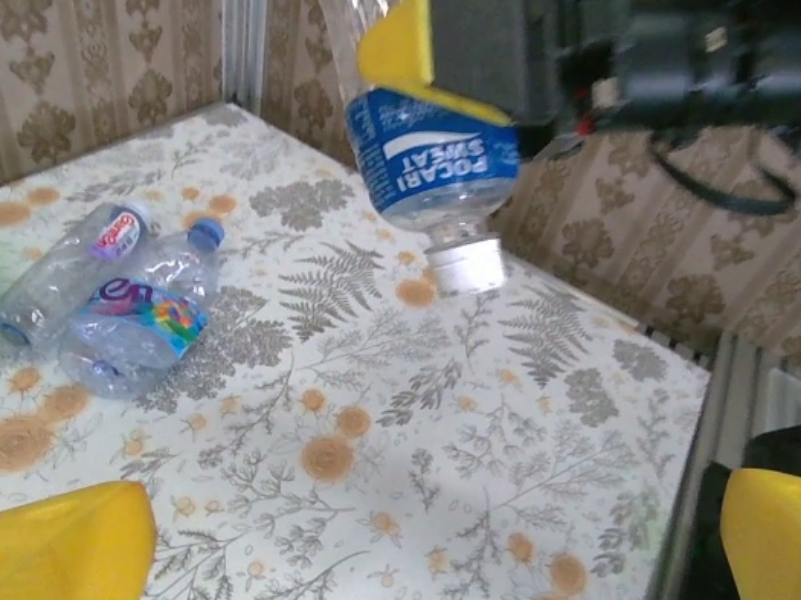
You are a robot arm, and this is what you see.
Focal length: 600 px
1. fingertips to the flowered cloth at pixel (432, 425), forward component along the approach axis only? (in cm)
33.9
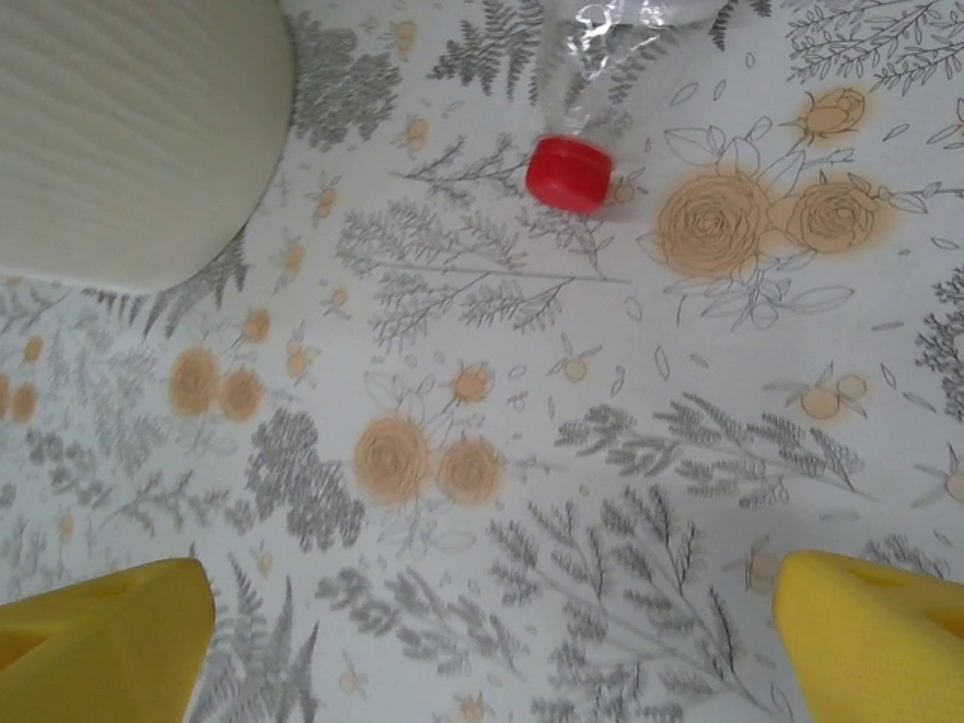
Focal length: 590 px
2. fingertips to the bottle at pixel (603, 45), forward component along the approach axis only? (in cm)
22.2
